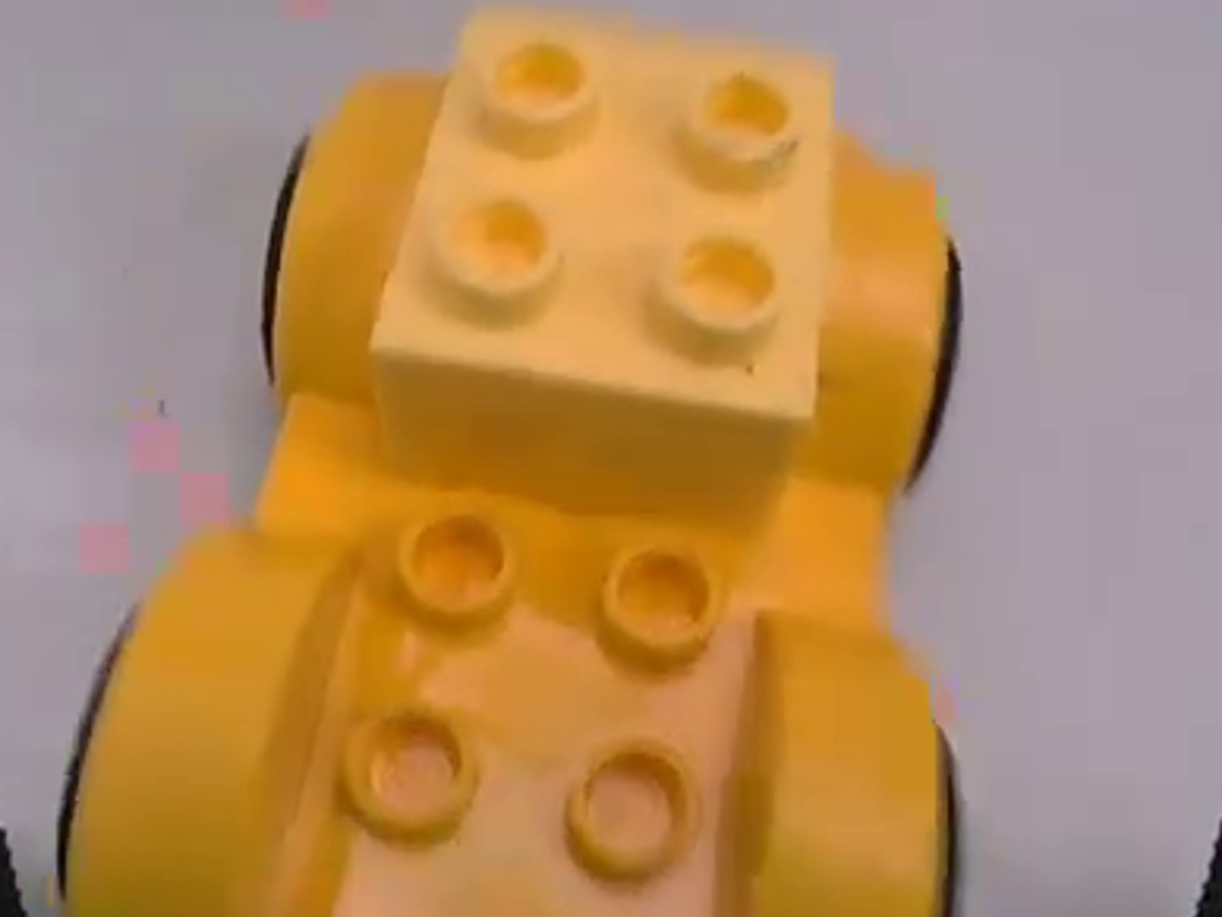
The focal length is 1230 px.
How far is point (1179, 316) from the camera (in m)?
0.14
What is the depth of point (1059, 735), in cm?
11.7
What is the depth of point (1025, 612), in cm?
12.3
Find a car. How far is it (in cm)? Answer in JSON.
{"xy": [546, 865], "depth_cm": 8.5}
